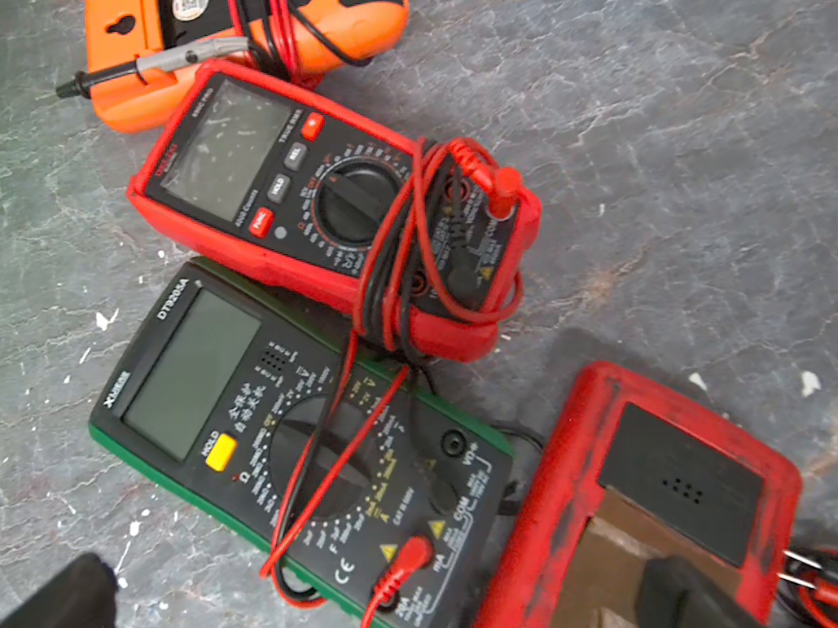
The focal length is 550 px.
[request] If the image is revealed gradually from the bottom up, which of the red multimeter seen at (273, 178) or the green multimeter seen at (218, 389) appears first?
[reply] The green multimeter.
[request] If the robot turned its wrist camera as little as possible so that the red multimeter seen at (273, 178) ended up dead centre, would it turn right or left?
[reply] Left.
